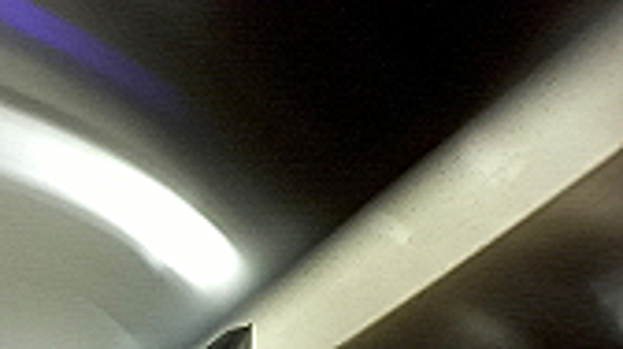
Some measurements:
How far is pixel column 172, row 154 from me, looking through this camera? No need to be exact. 21cm
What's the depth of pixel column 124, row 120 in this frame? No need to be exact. 20cm
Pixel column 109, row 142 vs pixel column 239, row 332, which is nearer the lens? pixel column 239, row 332
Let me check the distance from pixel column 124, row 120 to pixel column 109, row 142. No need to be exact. 2cm
